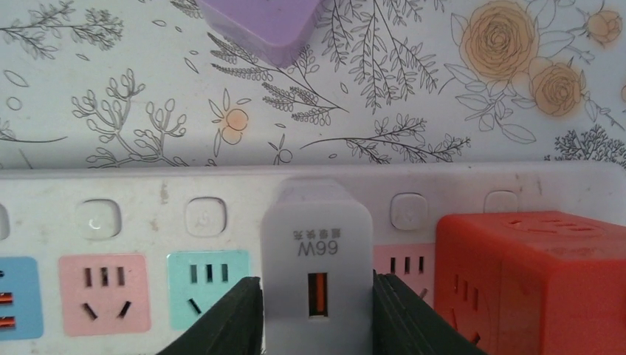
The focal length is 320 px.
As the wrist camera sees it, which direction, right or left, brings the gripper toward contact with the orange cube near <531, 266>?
right
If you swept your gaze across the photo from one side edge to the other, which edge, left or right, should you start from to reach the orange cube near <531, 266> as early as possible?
right
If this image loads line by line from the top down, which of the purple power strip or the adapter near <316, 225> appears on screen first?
the purple power strip
